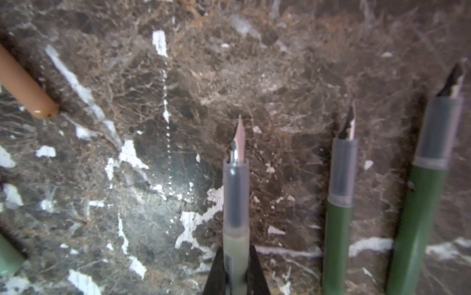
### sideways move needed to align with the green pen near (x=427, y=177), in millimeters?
93 millimeters to the right

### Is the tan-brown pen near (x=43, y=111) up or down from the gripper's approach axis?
up

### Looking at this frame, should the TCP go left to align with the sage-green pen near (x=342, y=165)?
no

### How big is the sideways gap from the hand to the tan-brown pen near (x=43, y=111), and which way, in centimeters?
9.5 centimeters to the left

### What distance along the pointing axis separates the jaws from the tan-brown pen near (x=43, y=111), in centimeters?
1.7 centimeters

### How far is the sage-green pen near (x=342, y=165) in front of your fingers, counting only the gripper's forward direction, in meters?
0.006 meters

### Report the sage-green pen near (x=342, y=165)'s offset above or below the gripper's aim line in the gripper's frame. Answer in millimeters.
45 millimeters up

